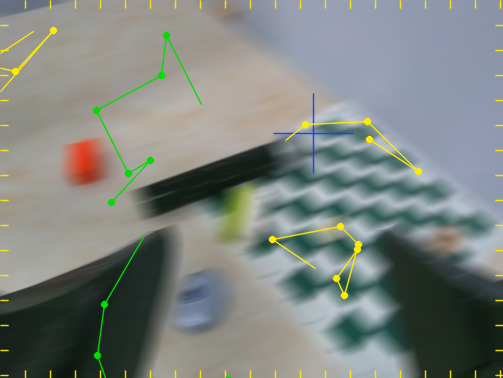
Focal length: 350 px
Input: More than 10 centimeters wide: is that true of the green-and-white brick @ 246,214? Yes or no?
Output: No
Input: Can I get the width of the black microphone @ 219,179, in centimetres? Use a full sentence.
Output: A gripper closing on the black microphone @ 219,179 needs an opening of about 3.7 centimeters.
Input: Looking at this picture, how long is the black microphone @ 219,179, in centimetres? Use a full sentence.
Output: Along its longest axis, the black microphone @ 219,179 measures 22.2 centimeters.
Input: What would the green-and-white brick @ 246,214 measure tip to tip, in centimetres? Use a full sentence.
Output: The maximum extent of the green-and-white brick @ 246,214 is roughly 6.9 centimeters.
